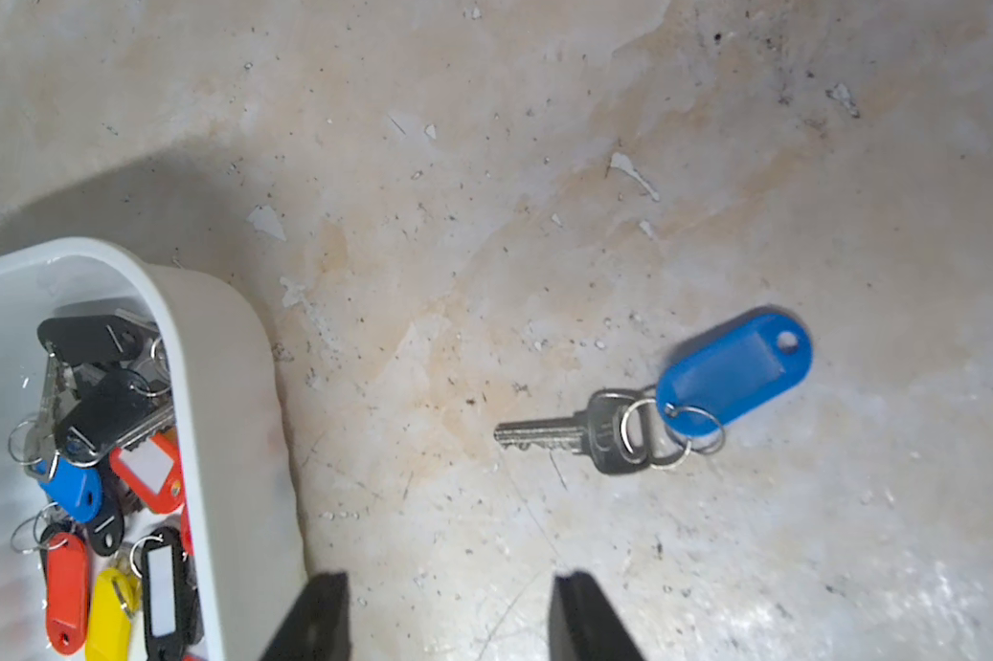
(1) Is 14 cm more than the distance from the fingertips to the yellow tag located at (119, 589)? Reply YES or NO.
Solution: NO
(2) how far to the silver key located at (585, 434) from the fingertips
A rough figure will do.
Solution: 13 cm
(3) How far ahead along the tool axis is the blue tag located at (757, 359) from the TCP? A rough figure will do.
Solution: 10 cm
(4) Looking at the image, how far left or right of the fingertips is the blue tag located at (757, 359)? A rough figure will do.
Solution: right by 10 cm
